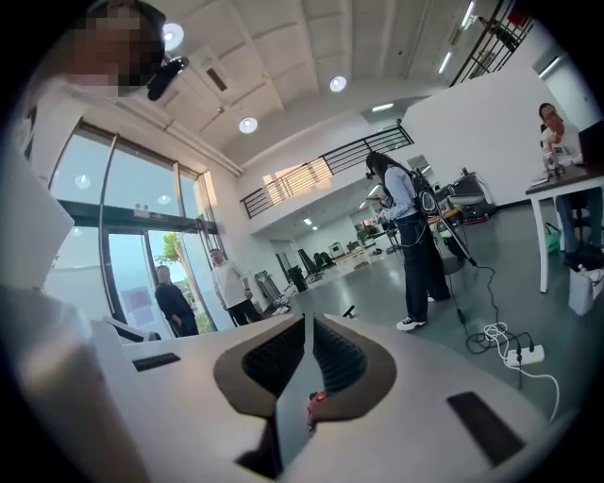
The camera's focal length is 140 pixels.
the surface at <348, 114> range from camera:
398 cm.
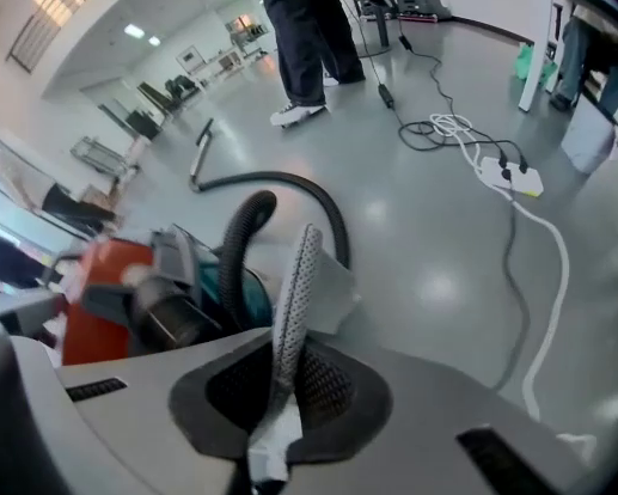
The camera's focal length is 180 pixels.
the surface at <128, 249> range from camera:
15 cm.
